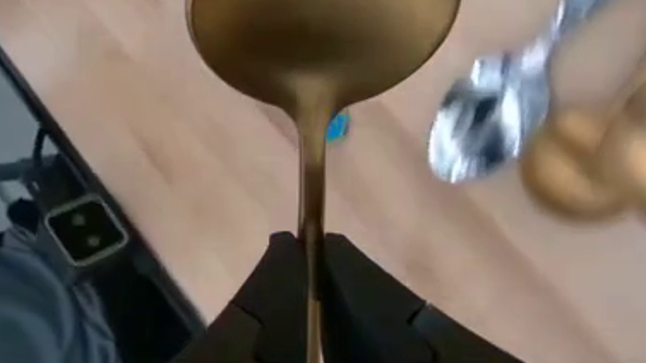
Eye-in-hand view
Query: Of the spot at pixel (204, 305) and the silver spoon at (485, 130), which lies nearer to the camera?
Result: silver spoon at (485, 130)
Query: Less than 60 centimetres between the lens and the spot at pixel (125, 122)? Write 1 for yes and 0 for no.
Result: 1
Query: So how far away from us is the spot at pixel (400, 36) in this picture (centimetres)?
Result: 9.4
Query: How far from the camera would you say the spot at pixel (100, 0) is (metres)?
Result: 0.325
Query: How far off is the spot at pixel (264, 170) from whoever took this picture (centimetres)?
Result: 29.3
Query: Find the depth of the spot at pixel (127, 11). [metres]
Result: 0.314
